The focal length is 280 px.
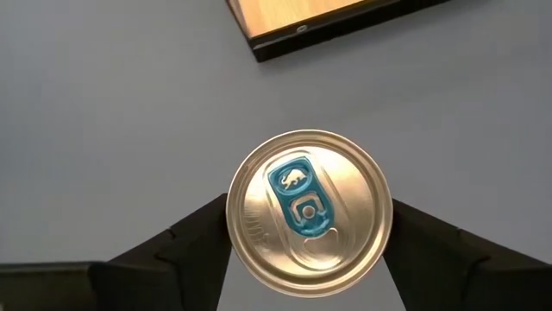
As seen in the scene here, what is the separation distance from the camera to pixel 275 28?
0.204m

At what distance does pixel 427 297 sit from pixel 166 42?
264 millimetres

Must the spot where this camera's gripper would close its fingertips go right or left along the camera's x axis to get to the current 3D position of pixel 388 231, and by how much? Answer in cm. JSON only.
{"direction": "right", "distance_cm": 2.3}

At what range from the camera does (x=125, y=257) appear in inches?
2.41

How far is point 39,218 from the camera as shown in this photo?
0.262 meters

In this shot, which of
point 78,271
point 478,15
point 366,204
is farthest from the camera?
point 478,15

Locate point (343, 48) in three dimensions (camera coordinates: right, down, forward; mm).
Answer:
(58, -98, 248)

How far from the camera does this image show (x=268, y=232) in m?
0.088

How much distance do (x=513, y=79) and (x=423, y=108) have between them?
0.086 m

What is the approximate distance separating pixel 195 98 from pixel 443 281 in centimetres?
23.4

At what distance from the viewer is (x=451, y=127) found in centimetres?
25.4

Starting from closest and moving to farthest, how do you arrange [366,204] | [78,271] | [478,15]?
[78,271] < [366,204] < [478,15]

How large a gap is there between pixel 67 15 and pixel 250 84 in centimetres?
17.3

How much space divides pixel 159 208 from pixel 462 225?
0.286 meters

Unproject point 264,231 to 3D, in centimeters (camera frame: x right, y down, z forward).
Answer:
(-0.4, 2.3, 8.8)

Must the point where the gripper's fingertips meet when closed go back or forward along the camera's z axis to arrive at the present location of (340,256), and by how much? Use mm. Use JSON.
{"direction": "back", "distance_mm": 24}

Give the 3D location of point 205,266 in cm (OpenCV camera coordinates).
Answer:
(-2.0, 2.9, 7.5)

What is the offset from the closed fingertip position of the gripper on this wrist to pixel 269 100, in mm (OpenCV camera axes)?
(-18, -72, 142)

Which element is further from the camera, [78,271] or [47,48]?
[47,48]

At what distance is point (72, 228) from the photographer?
0.862 feet

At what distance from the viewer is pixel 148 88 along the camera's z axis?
251 mm

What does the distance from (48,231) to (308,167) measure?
29.4 cm

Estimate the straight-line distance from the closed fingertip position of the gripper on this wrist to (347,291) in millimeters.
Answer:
200

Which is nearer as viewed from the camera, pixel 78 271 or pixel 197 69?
pixel 78 271

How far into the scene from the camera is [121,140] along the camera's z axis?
0.838ft

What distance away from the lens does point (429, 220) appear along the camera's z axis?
0.264 ft

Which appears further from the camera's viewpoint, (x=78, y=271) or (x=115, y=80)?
(x=115, y=80)
